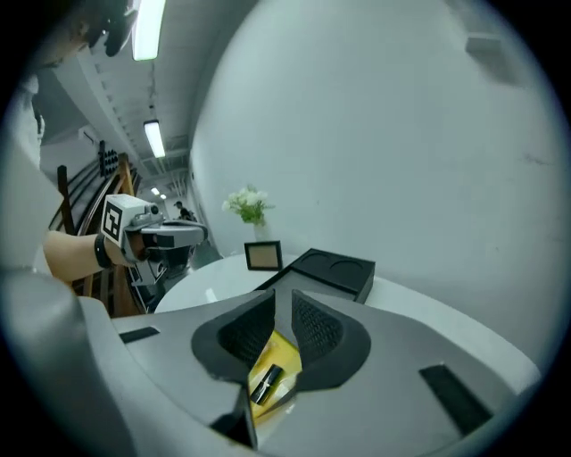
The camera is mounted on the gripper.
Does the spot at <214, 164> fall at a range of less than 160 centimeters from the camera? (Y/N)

Y.

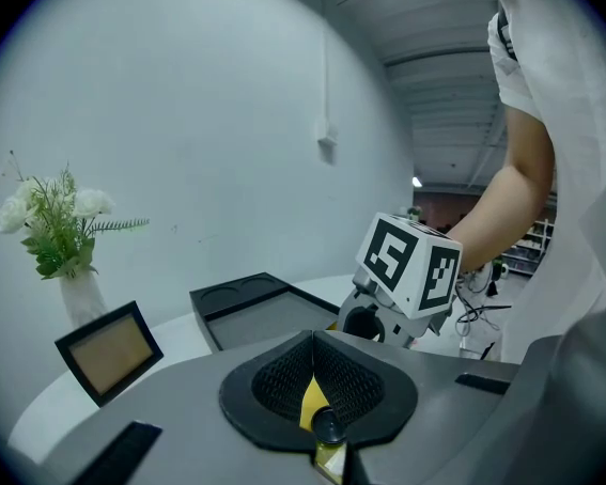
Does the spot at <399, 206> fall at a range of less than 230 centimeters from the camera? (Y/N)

Y.

